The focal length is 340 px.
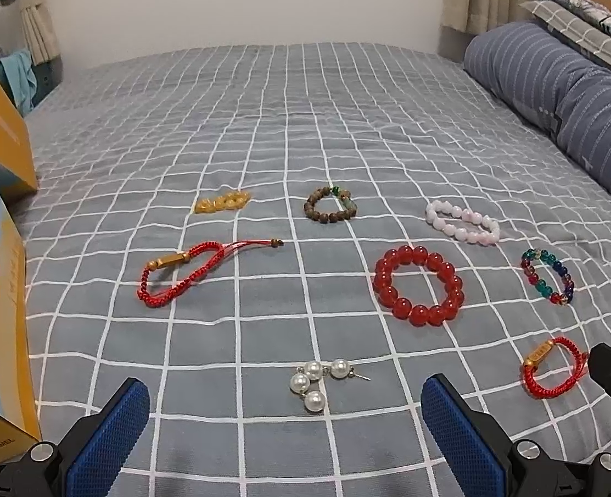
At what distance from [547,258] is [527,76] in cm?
66.4

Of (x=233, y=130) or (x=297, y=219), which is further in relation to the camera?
(x=233, y=130)

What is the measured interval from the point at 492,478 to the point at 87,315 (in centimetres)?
26.1

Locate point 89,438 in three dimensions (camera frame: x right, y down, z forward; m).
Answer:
(-0.057, 0.049, 0.065)

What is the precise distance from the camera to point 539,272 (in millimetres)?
273

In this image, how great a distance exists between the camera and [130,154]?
0.453 metres

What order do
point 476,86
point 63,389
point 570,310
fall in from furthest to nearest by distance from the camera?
point 476,86 → point 570,310 → point 63,389

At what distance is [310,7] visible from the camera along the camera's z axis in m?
0.955

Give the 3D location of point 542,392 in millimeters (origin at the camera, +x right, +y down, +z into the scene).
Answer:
(161, 89, 170)

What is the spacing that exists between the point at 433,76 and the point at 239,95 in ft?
1.951

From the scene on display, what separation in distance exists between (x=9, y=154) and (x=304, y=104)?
52.4 cm

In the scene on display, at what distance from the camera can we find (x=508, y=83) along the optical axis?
0.733 meters

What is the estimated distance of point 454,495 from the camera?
12.9cm

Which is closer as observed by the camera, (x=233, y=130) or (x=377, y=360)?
(x=377, y=360)

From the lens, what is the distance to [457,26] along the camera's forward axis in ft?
2.894

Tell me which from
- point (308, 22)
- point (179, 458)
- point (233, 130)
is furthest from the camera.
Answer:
point (308, 22)

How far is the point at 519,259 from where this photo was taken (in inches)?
11.21

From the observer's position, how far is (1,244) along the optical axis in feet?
0.663

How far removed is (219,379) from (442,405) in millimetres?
138

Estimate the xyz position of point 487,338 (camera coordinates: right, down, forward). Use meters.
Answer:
(0.134, 0.062, 0.215)

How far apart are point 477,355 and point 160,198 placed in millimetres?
333

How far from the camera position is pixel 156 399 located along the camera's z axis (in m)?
0.172

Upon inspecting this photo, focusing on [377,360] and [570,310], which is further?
[570,310]
